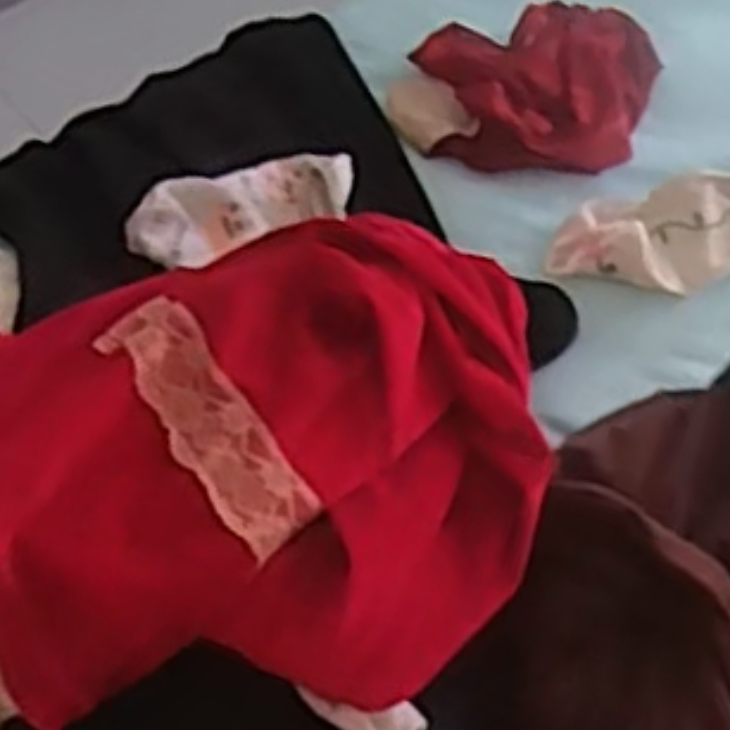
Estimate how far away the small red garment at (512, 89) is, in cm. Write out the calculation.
Edge pixels: (391, 85), (652, 91)
Actual size ≈ 17.5 cm
Apparent size = √((652 − 391)² + (91 − 85)²) = 261 px
Focal length ≈ 1400 px
Depth = focal length × actual size / apparent size = 1400 × 17.5 / 261 = 93.9 cm
